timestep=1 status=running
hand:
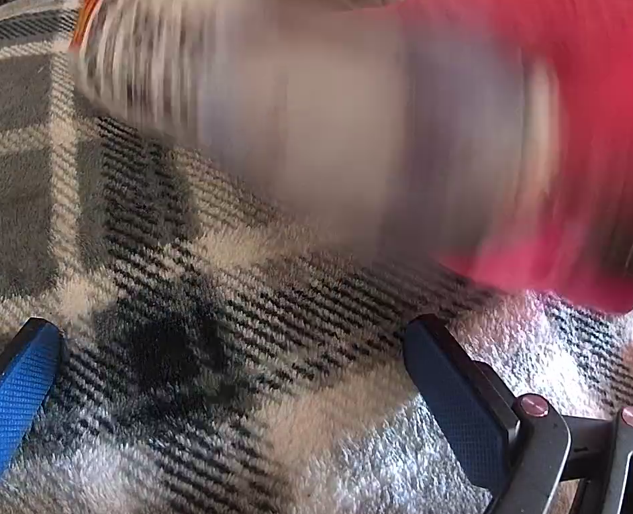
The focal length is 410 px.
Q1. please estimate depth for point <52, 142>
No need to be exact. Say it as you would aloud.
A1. Fourteen centimetres.

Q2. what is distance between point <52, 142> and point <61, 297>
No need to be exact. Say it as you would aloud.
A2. Seven centimetres.

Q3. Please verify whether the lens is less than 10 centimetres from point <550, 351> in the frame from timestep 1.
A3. Nope.

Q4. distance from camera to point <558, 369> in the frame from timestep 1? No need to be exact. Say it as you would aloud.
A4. Thirteen centimetres.

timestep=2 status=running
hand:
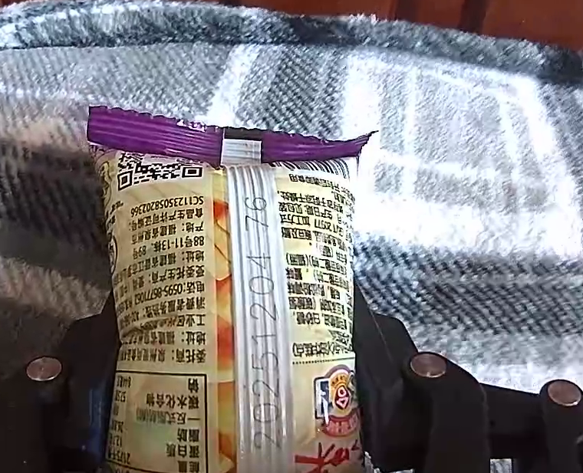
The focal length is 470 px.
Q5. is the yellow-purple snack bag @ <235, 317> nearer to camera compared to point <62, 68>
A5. Yep.

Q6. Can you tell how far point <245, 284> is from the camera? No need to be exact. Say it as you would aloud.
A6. Nine centimetres.

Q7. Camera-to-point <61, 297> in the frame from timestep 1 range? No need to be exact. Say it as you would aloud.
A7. Eleven centimetres.

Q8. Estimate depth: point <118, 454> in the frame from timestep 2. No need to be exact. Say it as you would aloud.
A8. Eight centimetres.

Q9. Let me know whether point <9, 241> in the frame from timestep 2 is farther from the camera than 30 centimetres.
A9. Nope.

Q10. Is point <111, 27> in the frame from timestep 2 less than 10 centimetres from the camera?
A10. Nope.

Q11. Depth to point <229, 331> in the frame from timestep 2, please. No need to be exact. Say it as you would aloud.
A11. Eight centimetres.

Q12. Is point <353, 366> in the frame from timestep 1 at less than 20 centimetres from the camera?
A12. Yep.

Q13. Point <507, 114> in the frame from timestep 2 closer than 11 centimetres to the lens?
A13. Nope.

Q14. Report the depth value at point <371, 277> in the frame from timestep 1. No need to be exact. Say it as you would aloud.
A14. Fourteen centimetres.

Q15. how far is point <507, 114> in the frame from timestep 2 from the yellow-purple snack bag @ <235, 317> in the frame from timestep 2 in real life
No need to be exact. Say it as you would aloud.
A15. Twenty-one centimetres.

